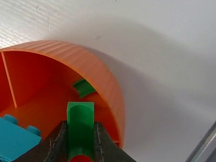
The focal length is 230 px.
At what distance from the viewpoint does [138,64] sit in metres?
0.238

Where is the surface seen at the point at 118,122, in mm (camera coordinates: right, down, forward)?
(7, 30, 168)

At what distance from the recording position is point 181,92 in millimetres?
241

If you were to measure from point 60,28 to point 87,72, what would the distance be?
9.5cm

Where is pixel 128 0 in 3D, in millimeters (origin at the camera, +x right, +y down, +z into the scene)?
(18, -74, 223)

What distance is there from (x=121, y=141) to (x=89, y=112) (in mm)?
45

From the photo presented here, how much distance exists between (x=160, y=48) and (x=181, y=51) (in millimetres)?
20

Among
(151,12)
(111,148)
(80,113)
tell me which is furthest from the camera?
(151,12)

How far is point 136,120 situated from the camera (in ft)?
0.840

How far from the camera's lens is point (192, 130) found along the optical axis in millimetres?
251

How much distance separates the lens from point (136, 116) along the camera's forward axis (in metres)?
0.255

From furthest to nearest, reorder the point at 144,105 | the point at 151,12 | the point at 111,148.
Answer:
the point at 144,105, the point at 151,12, the point at 111,148

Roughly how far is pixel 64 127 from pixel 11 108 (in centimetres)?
5.9

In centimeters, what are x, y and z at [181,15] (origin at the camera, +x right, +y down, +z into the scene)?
(6.6, -6.0, 22.1)

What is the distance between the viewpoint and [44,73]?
8.31 inches

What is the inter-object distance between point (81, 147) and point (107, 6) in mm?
142

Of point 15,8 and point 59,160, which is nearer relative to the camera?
point 59,160

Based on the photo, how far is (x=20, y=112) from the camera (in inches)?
6.37

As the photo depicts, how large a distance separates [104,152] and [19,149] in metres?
0.058

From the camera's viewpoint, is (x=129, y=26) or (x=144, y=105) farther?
(x=144, y=105)

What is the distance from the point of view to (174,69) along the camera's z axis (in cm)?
23.5

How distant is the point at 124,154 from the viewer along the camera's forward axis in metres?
0.090

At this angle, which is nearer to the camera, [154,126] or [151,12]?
[151,12]
